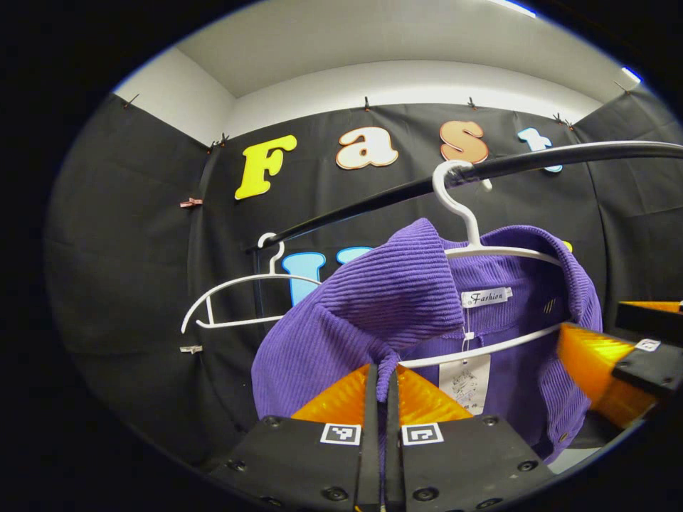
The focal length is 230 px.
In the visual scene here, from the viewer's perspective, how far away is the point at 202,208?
0.893 metres

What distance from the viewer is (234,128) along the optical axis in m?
1.269

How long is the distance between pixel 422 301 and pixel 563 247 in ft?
0.503

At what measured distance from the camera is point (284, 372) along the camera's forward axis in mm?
133

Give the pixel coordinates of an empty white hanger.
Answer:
(225,302)

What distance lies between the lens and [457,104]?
0.740 meters

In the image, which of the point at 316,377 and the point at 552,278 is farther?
the point at 552,278

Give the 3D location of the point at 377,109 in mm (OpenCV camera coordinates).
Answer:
(129, -771, 836)

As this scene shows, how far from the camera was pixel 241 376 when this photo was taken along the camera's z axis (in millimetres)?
749

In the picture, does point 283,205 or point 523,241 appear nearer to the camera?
point 523,241

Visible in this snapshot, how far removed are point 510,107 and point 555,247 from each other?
125.3cm

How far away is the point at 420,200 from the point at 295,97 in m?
1.315

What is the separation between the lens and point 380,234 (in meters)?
0.684

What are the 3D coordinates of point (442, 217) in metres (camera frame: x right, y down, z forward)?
(0.303, -0.134, 0.634)

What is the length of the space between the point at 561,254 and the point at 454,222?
521 mm

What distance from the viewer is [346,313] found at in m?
0.135

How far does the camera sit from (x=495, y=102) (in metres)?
0.722

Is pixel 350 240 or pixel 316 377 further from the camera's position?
pixel 350 240

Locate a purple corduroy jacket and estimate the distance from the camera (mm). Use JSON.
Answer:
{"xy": [382, 299], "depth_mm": 123}

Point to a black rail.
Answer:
(567, 158)
